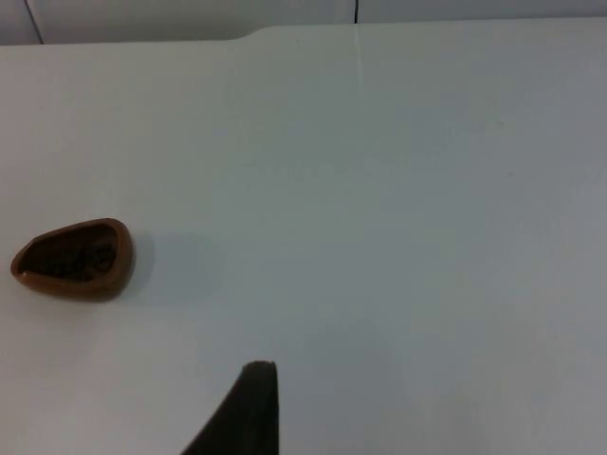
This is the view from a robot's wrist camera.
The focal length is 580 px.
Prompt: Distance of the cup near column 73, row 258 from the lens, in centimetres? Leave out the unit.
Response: 46.3

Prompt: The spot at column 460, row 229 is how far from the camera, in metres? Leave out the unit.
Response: 0.509

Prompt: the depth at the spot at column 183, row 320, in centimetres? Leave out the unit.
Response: 45.7

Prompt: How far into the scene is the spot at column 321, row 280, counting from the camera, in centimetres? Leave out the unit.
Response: 47.9

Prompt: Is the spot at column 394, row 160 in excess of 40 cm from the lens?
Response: Yes

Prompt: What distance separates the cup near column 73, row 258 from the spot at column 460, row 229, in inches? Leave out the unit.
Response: 12.8

